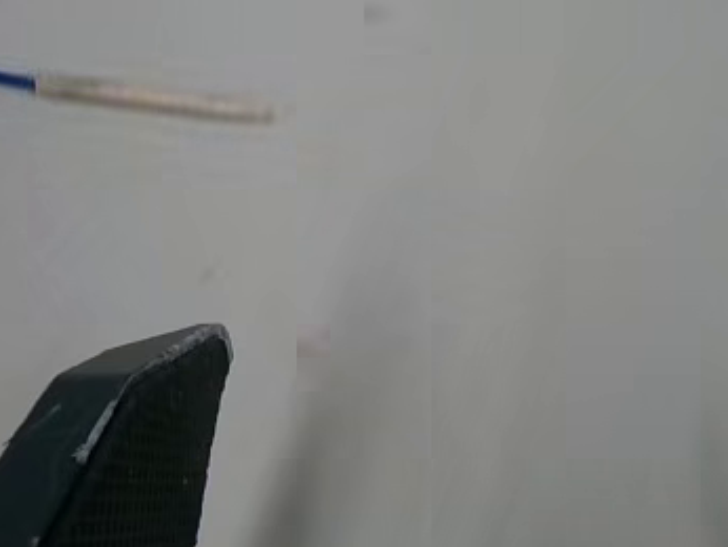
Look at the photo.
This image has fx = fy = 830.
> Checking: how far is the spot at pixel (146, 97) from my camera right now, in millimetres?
Roughly 197 millimetres from the viewpoint.
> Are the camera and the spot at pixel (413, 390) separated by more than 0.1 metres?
yes
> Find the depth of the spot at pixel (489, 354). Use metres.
About 0.161 metres from the camera.
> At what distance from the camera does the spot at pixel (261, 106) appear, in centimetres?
19.5 centimetres, roughly.
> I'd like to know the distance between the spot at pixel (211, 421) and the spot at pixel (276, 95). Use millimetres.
Approximately 113 millimetres.
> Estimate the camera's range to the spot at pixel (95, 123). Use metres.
It's roughly 0.194 metres from the lens.
